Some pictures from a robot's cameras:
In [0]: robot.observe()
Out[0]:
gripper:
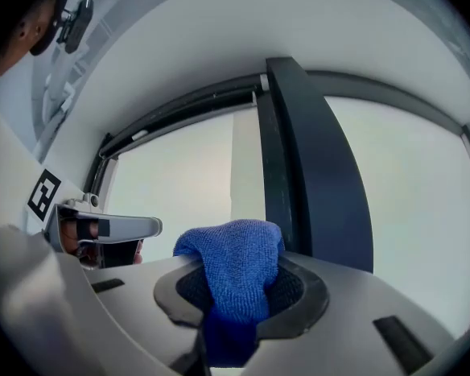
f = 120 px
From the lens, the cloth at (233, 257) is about 6.7 centimeters away.
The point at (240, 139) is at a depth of 30.8 centimeters.
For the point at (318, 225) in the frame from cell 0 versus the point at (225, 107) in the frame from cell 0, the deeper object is the point at (225, 107) in the frame from cell 0.
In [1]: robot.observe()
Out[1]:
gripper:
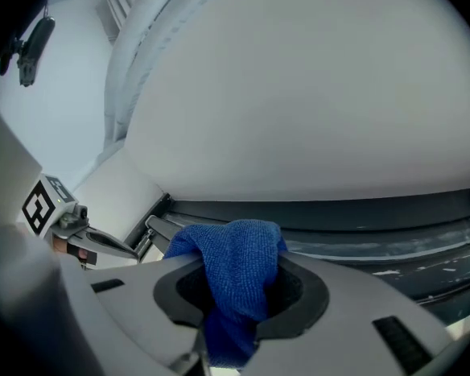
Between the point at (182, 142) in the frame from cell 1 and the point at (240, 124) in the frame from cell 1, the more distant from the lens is the point at (182, 142) in the frame from cell 1.
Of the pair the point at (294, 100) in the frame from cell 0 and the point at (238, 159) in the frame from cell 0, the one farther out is the point at (238, 159) in the frame from cell 0.
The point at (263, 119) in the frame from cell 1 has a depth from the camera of 11.9 centimeters.
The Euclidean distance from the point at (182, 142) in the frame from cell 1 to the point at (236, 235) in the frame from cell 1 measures 18.8 centimeters.
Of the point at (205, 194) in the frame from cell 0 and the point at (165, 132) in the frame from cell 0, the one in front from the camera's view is the point at (205, 194) in the frame from cell 0.
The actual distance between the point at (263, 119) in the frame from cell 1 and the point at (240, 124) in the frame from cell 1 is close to 2.9 centimeters.
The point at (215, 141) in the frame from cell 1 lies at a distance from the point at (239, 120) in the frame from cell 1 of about 5.2 centimeters.
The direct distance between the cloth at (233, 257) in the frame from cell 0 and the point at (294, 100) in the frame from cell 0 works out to 23.4 centimeters.
